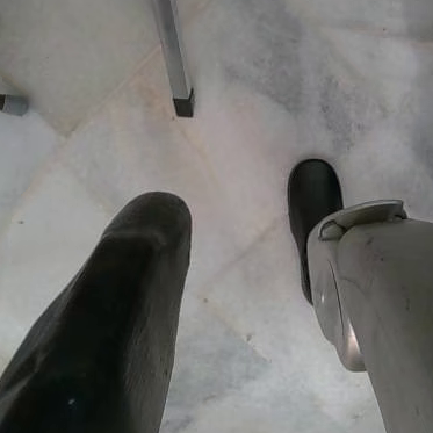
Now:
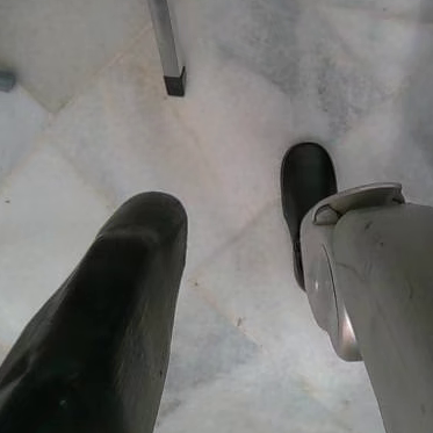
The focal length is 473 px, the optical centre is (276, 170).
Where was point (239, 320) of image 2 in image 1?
[249, 336]
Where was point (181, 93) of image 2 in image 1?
[190, 114]
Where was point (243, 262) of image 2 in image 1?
[251, 278]
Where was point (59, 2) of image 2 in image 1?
[71, 29]
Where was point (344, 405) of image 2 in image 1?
[354, 420]
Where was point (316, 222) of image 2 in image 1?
[322, 237]
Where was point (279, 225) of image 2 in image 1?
[286, 241]
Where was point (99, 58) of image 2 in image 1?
[109, 82]
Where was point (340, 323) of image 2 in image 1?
[345, 334]
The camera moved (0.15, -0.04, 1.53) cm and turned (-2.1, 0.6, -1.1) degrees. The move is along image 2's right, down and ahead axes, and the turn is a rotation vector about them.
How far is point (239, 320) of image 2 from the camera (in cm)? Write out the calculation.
In image 1: (249, 336)
Lens distortion: small
With the camera's turn undone = (249, 336) rotated by (2.1, -0.6, 1.1) degrees = (241, 316)
Shift in y = 316 - 320 = -4 px, too small to triangulate
Depth by eye ≈ 64.3 cm
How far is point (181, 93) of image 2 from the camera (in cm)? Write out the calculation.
In image 1: (190, 114)
Lens distortion: small
With the camera's turn undone = (190, 114) rotated by (2.1, -0.6, 1.1) degrees = (186, 95)
Shift in x = 186 - 181 = 5 px, too small to triangulate
Depth by eye ≈ 60.2 cm
